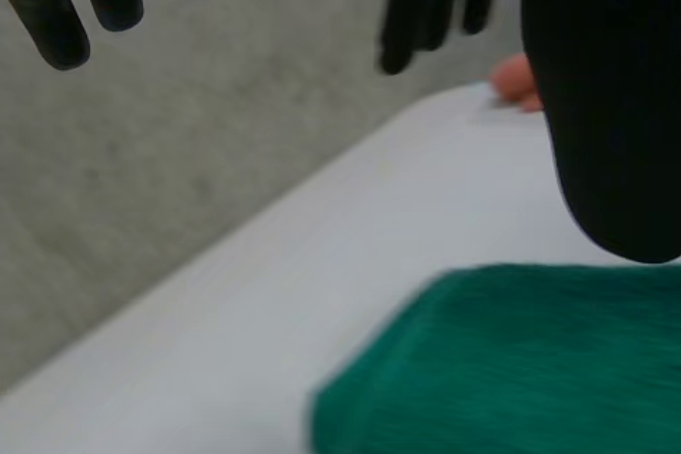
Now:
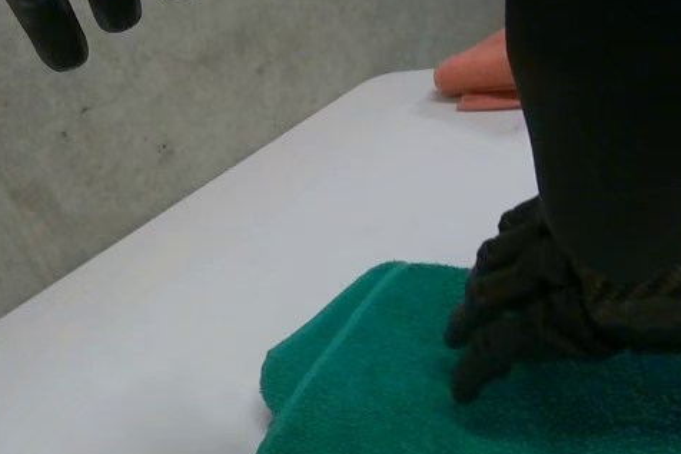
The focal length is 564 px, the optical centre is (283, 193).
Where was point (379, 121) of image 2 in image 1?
[433, 136]
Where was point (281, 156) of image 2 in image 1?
[327, 184]
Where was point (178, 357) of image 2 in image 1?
[209, 405]
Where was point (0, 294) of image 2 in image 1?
[28, 348]
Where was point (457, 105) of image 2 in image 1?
[519, 107]
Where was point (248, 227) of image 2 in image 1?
[292, 256]
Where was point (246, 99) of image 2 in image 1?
[286, 128]
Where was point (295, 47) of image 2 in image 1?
[335, 72]
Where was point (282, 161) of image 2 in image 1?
[328, 188]
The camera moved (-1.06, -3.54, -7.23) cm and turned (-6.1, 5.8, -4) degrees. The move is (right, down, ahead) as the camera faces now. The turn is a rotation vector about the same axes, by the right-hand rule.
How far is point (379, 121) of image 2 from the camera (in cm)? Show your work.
Same point in image 1: (433, 136)
Lens distortion: small
Corrected for the turn = (433, 136) rotated by (6.1, -5.8, 4) degrees = (381, 85)
Disparity in y = 85 - 121 = -36 px
Pixels from centre = 85 - 193 = -108 px
Depth = (focal length * move down - pixels from centre * move ahead) / disparity = (564 * (-3.54) - (-108) * (-7.23)) / (-36) = (-1996.56 - 780.84) / (-36) = -2777.4 / (-36) = 77.2 cm
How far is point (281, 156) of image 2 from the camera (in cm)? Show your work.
Same point in image 1: (327, 184)
Lens distortion: small
Corrected for the turn = (327, 184) rotated by (6.1, -5.8, 4) degrees = (273, 125)
Disparity in y = 125 - 156 = -31 px
Pixels from centre = 125 - 193 = -68 px
Depth = (focal length * move down - pixels from centre * move ahead) / disparity = (564 * (-3.54) - (-68) * (-7.23)) / (-31) = (-1996.56 - 491.64) / (-31) = -2488.2 / (-31) = 80.3 cm
